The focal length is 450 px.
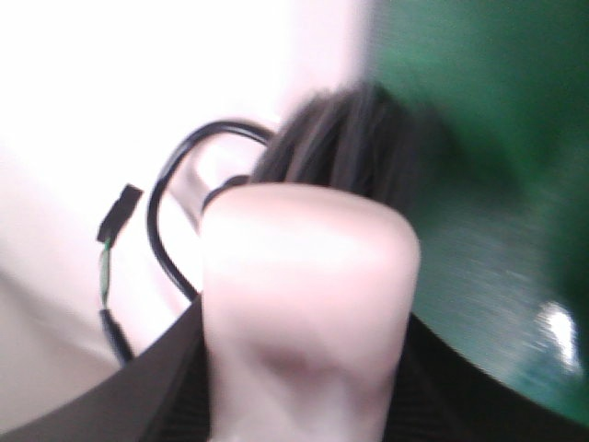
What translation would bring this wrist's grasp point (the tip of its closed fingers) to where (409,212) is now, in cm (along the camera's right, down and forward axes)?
(4.0, -2.8, 3.9)

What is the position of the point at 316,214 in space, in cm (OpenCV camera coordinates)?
(0.4, 0.1, 8.9)

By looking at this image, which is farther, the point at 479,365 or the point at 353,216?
the point at 479,365

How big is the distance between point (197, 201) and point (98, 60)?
72 mm

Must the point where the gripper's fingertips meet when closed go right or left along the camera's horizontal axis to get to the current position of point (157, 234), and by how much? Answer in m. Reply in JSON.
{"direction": "left", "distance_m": 0.062}

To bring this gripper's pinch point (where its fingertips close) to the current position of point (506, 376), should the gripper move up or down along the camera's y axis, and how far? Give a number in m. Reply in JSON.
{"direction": "down", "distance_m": 0.047}

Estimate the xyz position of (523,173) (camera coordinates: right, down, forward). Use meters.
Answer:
(0.079, -0.012, 0.157)

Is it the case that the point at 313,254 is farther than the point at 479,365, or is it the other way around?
the point at 479,365

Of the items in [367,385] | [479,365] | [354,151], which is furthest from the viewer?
[479,365]

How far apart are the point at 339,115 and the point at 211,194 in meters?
0.092

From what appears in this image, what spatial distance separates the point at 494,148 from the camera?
16.8 centimetres

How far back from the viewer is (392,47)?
6.17 inches

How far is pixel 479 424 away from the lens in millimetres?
65

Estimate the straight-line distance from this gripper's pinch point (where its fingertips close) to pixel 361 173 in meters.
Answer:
0.044

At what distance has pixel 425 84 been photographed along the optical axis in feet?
0.533

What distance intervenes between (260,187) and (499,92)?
0.107 meters

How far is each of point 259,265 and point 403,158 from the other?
72 mm

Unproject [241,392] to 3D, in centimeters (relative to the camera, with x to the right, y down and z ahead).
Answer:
(-0.9, 3.0, 7.4)

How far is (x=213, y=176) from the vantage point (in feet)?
0.650

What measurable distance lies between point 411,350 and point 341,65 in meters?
0.106

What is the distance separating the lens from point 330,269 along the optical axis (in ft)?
0.284

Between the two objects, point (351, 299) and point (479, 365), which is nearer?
point (351, 299)

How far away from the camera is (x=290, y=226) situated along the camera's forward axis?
0.288 ft

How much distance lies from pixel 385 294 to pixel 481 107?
10.4cm

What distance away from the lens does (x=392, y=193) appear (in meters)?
0.131

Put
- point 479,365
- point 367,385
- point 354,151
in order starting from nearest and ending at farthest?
point 367,385 → point 354,151 → point 479,365

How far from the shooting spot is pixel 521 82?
6.15 inches
